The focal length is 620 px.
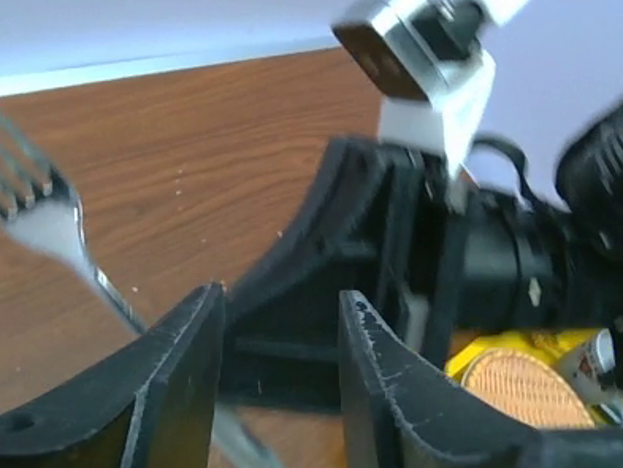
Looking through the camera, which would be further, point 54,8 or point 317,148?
point 317,148

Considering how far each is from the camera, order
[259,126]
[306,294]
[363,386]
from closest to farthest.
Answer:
[363,386] → [306,294] → [259,126]

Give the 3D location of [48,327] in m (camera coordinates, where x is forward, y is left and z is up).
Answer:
(0.475, 0.201, -0.071)

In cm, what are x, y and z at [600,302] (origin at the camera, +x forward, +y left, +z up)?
(25.4, -11.9, -2.8)

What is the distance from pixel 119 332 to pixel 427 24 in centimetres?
38.1

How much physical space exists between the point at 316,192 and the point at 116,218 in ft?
1.167

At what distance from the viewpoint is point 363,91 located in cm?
85.2

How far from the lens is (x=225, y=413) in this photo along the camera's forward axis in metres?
0.234

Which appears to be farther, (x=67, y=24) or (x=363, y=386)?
(x=67, y=24)

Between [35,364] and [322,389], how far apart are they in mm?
307

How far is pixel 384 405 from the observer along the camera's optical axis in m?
0.082

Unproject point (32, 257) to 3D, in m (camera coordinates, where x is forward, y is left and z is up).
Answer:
(0.497, 0.225, -0.019)

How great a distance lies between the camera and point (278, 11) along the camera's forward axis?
0.779m

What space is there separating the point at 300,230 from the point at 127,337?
0.312 meters

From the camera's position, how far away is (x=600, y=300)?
0.833 ft

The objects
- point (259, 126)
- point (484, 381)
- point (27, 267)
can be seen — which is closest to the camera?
point (27, 267)

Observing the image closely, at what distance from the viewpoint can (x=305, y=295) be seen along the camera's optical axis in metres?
0.221

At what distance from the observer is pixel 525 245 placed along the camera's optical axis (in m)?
0.242

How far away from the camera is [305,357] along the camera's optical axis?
0.228 metres

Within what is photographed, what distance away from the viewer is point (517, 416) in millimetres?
599

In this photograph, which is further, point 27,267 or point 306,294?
point 27,267

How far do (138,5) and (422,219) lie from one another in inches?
19.79
